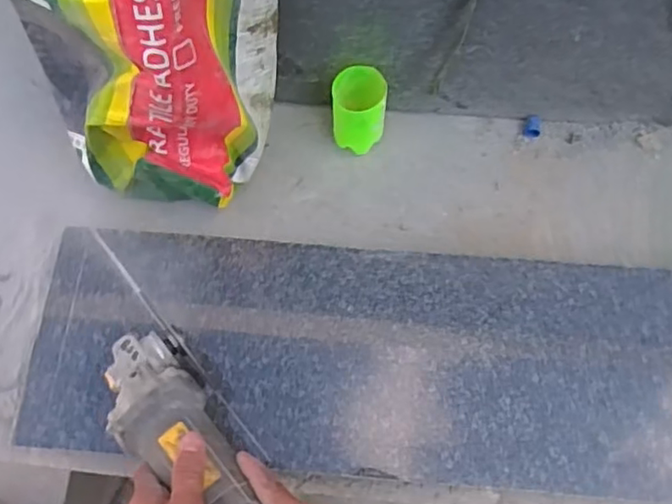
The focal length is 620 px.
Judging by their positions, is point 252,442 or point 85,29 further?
point 252,442

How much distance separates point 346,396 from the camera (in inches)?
23.09

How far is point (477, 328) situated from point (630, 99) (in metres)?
0.312

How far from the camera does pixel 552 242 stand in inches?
26.31

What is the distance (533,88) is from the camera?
2.204 ft

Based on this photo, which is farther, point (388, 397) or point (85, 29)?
point (388, 397)

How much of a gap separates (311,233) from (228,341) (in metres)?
0.155

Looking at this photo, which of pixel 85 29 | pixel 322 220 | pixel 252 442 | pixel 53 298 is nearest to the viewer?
pixel 85 29

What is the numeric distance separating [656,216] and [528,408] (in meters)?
0.267

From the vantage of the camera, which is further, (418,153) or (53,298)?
(418,153)

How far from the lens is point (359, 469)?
565 millimetres

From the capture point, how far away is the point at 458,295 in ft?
2.022

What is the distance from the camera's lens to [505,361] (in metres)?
0.594

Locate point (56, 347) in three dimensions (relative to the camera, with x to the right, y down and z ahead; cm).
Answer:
(-27.2, 9.3, 60.8)

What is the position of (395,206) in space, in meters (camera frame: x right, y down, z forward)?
(0.066, -0.050, 0.692)

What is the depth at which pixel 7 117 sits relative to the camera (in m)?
0.766

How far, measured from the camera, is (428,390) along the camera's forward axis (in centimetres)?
58.6

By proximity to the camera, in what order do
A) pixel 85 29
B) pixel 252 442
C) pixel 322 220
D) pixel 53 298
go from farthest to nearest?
pixel 322 220 > pixel 53 298 > pixel 252 442 > pixel 85 29

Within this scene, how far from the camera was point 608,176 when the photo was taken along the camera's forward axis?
0.695 meters

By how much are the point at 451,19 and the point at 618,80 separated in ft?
0.658

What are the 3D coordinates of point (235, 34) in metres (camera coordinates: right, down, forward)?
(-0.084, -0.182, 0.521)

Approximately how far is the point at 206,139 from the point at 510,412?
1.278ft

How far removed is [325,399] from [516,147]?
0.361 metres
